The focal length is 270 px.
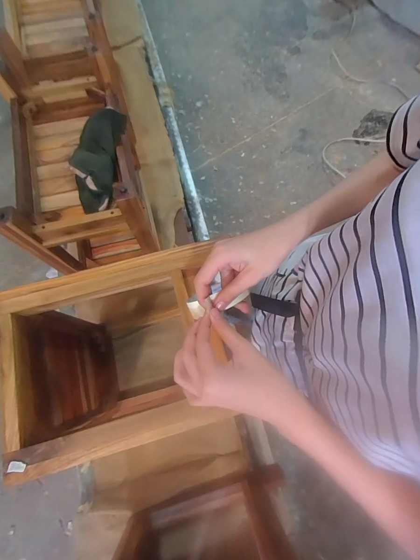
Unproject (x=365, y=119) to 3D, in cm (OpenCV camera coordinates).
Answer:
(100.7, -104.0, 171.8)

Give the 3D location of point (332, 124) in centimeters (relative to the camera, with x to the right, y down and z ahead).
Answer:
(86.1, -109.8, 187.4)

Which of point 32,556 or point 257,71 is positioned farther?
point 257,71

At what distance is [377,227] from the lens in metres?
0.179

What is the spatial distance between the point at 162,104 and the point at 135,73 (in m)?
0.222

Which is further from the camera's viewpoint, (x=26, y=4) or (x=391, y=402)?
(x=26, y=4)

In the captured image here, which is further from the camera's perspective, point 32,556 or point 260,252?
point 32,556

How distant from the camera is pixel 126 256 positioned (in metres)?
1.027

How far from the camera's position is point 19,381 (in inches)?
17.20

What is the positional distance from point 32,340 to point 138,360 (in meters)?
0.440

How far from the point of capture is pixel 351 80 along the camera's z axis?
6.649ft

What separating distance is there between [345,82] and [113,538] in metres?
2.844

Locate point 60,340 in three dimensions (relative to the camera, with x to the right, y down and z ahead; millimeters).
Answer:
(-387, 156, 687)

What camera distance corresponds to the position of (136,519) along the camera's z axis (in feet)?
2.389

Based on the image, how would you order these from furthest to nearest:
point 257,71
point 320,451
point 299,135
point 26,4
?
point 257,71 > point 299,135 > point 26,4 > point 320,451

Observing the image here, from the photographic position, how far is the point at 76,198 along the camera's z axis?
71.8 centimetres

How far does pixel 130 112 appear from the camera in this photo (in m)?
1.183

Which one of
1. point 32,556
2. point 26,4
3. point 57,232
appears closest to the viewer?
point 57,232

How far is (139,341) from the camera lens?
3.110 feet

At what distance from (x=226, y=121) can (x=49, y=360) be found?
6.167 ft

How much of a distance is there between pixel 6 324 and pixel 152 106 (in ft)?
4.051

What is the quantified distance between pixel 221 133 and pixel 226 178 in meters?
0.462

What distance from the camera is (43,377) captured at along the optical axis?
0.590 metres
